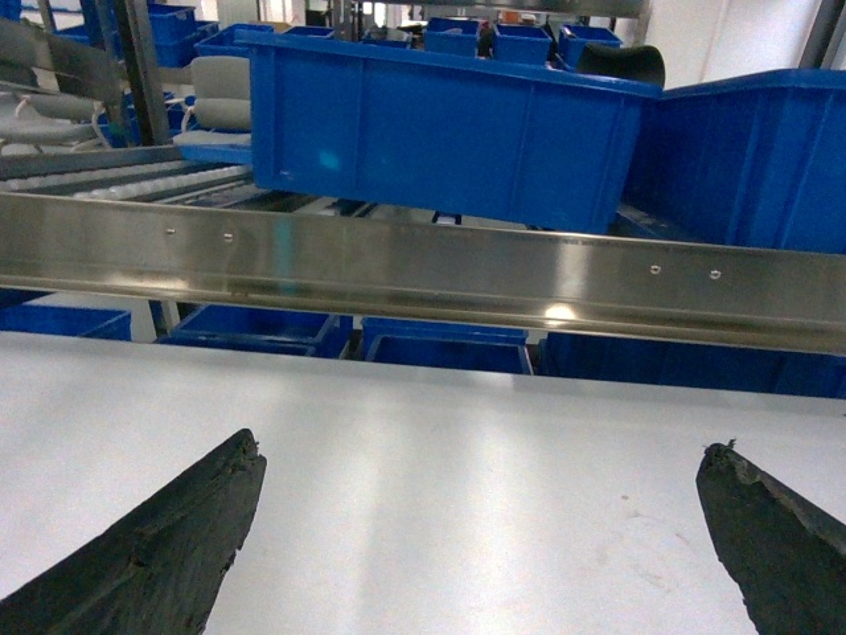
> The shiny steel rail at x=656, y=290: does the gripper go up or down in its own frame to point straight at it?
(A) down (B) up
(A)
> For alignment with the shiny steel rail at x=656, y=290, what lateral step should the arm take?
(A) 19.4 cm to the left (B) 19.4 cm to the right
(B)
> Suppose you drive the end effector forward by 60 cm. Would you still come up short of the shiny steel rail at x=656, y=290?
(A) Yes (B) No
(B)
